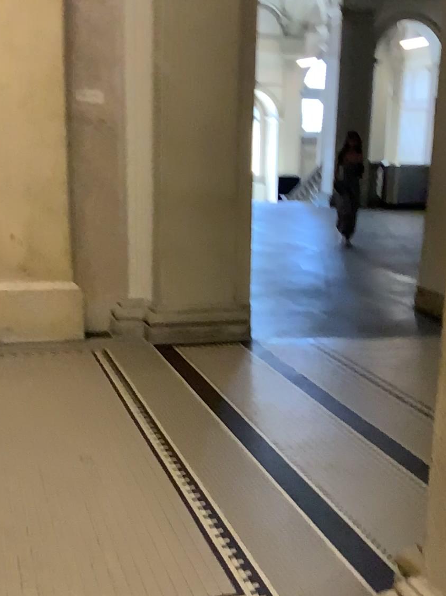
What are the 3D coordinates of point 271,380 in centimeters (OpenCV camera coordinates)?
(28, 48, 488)

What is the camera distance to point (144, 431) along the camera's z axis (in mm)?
3992

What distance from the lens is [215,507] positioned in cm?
318

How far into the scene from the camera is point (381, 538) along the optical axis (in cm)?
288

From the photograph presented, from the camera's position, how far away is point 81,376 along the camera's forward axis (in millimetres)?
4858

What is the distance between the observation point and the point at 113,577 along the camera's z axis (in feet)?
8.70

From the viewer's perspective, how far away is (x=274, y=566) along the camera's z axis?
2730mm

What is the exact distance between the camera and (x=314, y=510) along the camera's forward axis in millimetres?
3141

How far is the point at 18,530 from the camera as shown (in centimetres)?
296

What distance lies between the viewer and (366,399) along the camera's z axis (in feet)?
14.6
